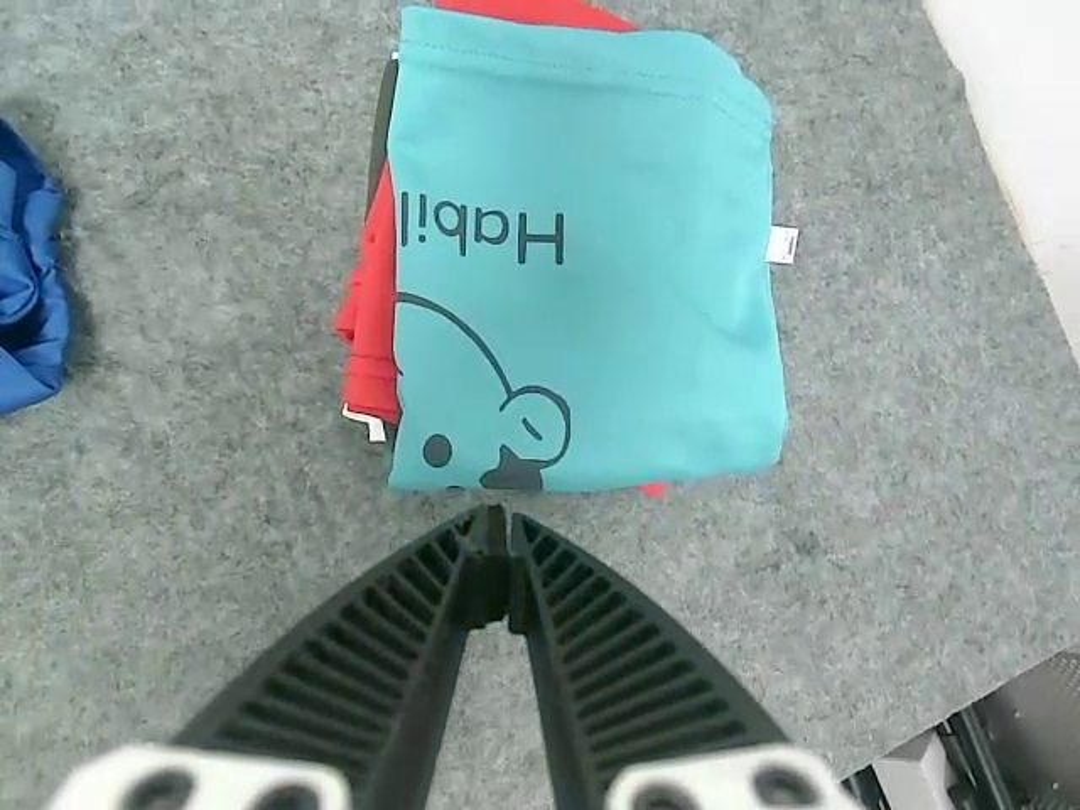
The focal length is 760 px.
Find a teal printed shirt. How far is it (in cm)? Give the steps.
Location: (584, 253)
Edge pixels: (399, 250), (765, 248)
Size in pixels = sqrt((765 - 399)**2 + (250 - 248)**2) = 366 px
Physical size ~ 13.7 cm
Depth = focal length * physical size / size in pixels = 760 * 13.7 / 366 = 28.4 cm
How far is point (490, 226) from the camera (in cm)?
27.1
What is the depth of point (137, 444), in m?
0.290
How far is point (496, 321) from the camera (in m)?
0.267
